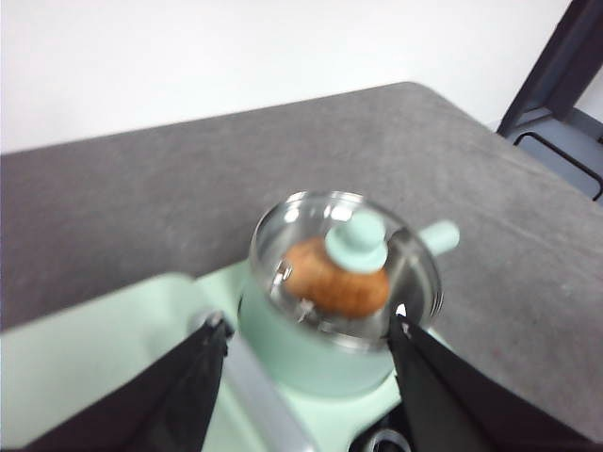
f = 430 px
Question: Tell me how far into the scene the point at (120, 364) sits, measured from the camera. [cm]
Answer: Estimated at 30.2 centimetres.

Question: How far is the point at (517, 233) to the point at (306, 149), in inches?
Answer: Estimated: 14.1 inches.

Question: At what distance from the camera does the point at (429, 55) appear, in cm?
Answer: Roughly 97.2 centimetres.

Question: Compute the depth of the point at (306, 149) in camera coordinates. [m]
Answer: Roughly 0.696 metres from the viewpoint.

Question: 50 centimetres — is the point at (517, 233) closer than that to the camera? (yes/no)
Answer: no

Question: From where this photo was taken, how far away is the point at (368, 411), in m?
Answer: 0.349 metres from the camera.

